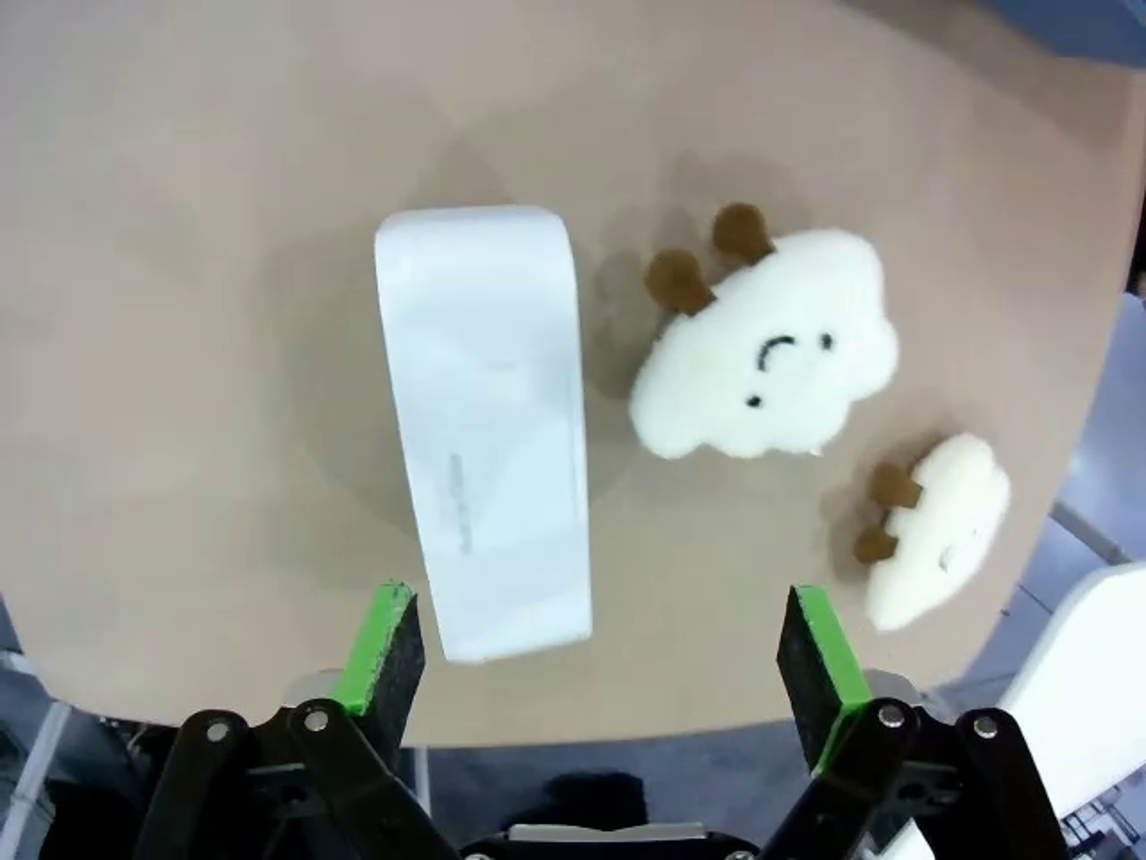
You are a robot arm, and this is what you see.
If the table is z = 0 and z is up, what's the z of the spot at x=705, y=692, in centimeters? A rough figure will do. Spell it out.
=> zero centimetres
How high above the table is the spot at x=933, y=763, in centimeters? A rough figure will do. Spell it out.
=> eighteen centimetres
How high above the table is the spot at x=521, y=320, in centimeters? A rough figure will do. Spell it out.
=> seven centimetres
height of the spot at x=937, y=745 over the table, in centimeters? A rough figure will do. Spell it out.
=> eighteen centimetres
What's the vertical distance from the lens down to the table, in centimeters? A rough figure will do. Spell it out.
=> twenty-two centimetres
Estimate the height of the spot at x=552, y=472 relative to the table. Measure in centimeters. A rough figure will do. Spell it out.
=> seven centimetres
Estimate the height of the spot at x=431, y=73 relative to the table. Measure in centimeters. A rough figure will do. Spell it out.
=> zero centimetres
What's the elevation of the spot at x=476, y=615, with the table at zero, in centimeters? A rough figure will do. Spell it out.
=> seven centimetres
